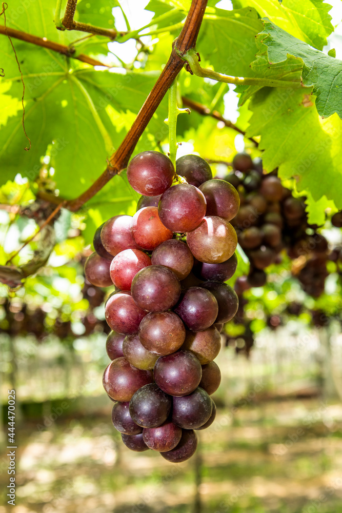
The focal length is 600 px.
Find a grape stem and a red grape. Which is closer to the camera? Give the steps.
Grape stem: pixel (228, 79), depth ~ 31.2 cm
Red grape: pixel (156, 289), depth ~ 27.8 cm
Comparison: 27.8 < 31.2
Closer: red grape
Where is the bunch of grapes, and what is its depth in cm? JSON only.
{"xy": [166, 300], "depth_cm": 28.1}
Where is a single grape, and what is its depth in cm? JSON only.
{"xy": [124, 379], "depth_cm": 30.2}
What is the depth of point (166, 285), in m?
0.280
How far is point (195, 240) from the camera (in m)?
0.292
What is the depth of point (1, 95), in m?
0.424
